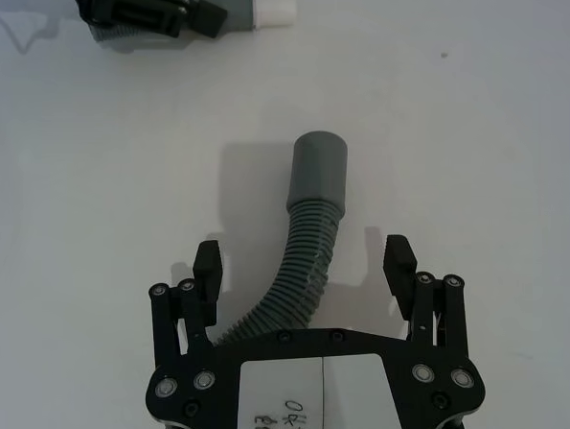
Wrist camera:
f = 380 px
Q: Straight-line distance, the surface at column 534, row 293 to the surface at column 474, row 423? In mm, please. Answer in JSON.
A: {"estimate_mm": 72}
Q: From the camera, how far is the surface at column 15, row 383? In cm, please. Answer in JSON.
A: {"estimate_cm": 17.5}
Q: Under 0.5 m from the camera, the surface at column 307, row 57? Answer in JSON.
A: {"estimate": true}
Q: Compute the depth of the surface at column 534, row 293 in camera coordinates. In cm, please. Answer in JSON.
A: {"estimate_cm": 18.9}
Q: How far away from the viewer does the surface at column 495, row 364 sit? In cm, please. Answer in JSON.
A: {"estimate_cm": 17.7}
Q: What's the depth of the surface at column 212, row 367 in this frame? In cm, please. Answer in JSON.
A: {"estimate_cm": 11.1}
